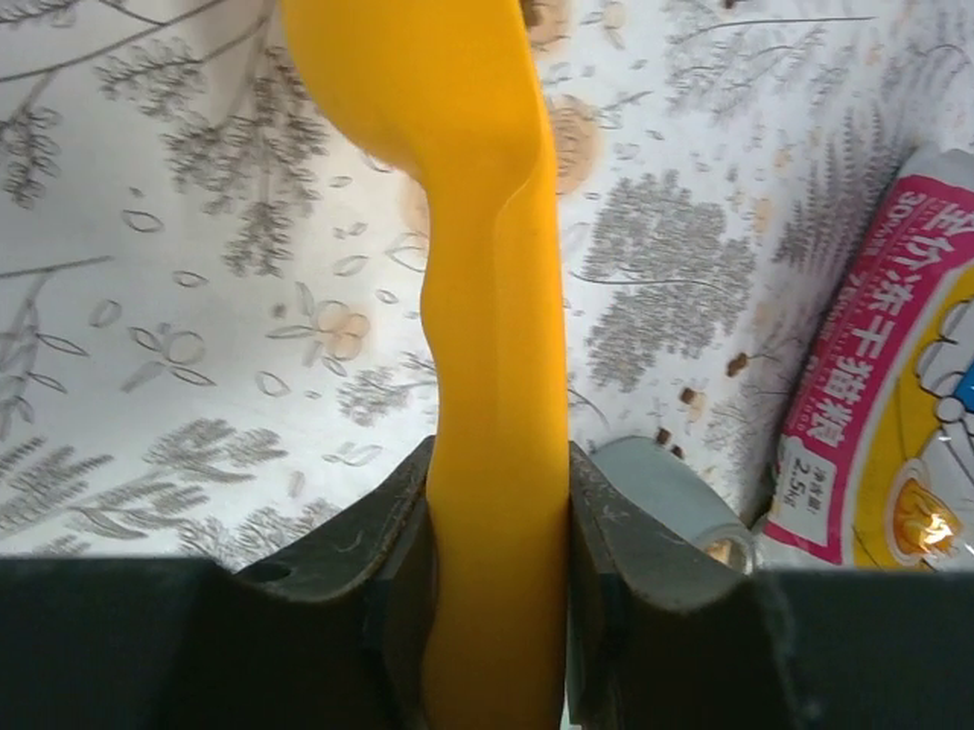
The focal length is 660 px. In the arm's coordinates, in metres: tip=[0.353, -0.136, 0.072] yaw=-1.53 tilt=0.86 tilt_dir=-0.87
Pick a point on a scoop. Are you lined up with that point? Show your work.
Scoop: at (419, 76)
Where the gripper would land if lowered vertically: (372, 383)
Gap right in the picture ≈ -0.020 m, after correcting for the viewing angle (in raw pixels, the point is right of the landing spot)
Gap up in the picture ≈ 0.078 m
Picture right, in the arm's axes = (cos(yaw), sin(yaw)) = (cos(-1.53), sin(-1.53)) = (0.041, -0.999)
Picture up, in the arm's axes = (-sin(yaw), cos(yaw)) = (0.999, 0.041)
Move = gap right × picture right + gap up × picture up = -0.020 × (0.041, -0.999) + 0.078 × (0.999, 0.041) = (0.077, 0.023) m
Goal = tip + move = (0.353, -0.136) + (0.077, 0.023) = (0.430, -0.113) m
Distance to move = √(0.077² + 0.023²) = 0.080 m
Lined up (within 0.02 m)? 0.080 ≥ 0.02, so no
